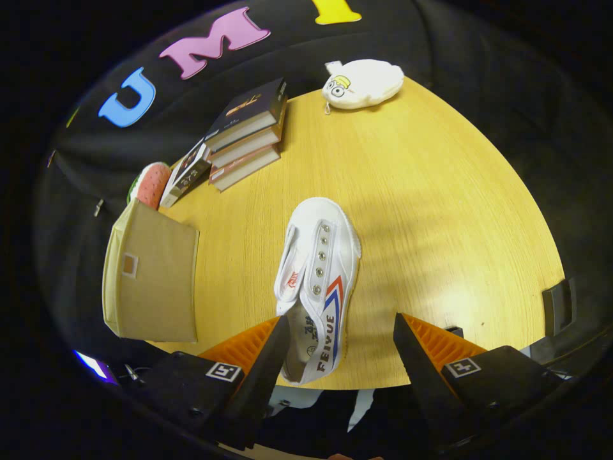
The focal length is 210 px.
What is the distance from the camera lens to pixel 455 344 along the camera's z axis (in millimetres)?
75

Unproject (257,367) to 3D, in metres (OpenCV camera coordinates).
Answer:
(-0.028, 0.075, 0.079)

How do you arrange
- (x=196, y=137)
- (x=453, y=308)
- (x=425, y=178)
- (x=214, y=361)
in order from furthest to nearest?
(x=196, y=137) > (x=425, y=178) > (x=453, y=308) > (x=214, y=361)

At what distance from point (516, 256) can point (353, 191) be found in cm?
25.1

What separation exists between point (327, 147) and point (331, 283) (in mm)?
286

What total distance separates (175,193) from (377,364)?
0.642 meters

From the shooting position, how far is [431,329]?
0.099 m

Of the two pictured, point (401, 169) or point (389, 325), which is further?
point (401, 169)

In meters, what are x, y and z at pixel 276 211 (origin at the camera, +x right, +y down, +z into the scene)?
(-0.050, -0.035, 0.345)

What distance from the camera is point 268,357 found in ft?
0.306

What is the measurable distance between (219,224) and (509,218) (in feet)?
1.616

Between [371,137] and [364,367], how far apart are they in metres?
0.403

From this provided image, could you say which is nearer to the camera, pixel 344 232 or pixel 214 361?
pixel 214 361

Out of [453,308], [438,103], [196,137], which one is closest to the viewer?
[453,308]

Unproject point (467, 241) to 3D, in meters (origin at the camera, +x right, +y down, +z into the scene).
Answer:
(0.189, 0.014, 0.196)

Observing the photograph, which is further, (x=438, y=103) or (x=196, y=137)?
(x=196, y=137)

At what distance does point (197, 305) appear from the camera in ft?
1.144

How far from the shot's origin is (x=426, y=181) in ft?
0.815

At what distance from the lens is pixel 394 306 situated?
0.689ft

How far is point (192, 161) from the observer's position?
465 mm

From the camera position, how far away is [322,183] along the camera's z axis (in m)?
0.325

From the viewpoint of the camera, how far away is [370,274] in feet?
0.780

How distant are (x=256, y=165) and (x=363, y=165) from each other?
0.724 ft
